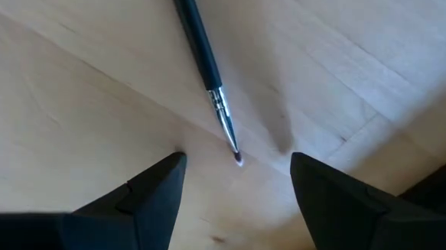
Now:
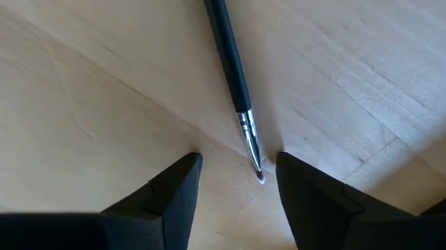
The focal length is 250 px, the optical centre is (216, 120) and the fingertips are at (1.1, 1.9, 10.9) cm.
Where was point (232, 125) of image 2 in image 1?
[208, 107]
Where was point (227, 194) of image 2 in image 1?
[207, 178]
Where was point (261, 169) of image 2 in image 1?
[238, 150]
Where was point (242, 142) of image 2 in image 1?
[218, 123]
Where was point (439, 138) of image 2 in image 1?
[421, 112]
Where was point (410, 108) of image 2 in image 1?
[391, 81]
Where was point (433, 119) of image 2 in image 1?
[415, 92]
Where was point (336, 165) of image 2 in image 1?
[318, 144]
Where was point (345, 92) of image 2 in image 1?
[322, 66]
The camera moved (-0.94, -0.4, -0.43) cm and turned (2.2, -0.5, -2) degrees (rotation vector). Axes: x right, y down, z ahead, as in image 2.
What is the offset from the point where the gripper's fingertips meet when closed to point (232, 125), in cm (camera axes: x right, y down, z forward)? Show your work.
Match in image 1: (208, 107)
Lens distortion: small
With the camera's turn undone = (208, 107) rotated by (-2.2, 0.5, 2) degrees = (210, 116)
Disparity in x = 210 - 232 = -22 px
Pixels from centre = 210 - 216 = -6 px
Depth = (focal length · move right - pixels from centre · move ahead) / disparity = (250 · (-0.94) - (-6) · (-0.43)) / (-22) = (-235 - 2.58) / (-22) = -237.58 / (-22) = 10.8 cm
Right of the camera = (x - centre x) · depth / focal length = (232 - 216) · 10.8 / 250 = 0.7 cm
Down from the camera = (y - centre y) · depth / focal length = (125 - 120) · 10.8 / 250 = 0.2 cm
Offset = (right, down, depth) - fingertips = (0.7, 0.2, 10.8) - (1.1, 1.9, 10.9) = (-0.4, -1.7, -0.1) cm
Between the fingers? maybe
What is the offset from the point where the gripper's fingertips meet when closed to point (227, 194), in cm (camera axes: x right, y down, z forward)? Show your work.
Match in image 1: (207, 178)
Lens distortion: small
With the camera's turn undone = (207, 178) rotated by (-2.2, 0.5, 2) degrees = (207, 188)
Disparity in x = 207 - 227 = -20 px
Pixels from centre = 207 - 216 = -9 px
Depth = (focal length · move right - pixels from centre · move ahead) / disparity = (250 · (-0.94) - (-9) · (-0.43)) / (-20) = (-235 - 3.87) / (-20) = -238.87 / (-20) = 11.9 cm
Right of the camera = (x - centre x) · depth / focal length = (227 - 216) · 11.9 / 250 = 0.5 cm
Down from the camera = (y - centre y) · depth / focal length = (194 - 120) · 11.9 / 250 = 3.5 cm
Offset = (right, down, depth) - fingertips = (0.5, 3.5, 11.9) - (1.1, 1.9, 10.9) = (-0.6, 1.6, 1.0) cm
Between the fingers? no
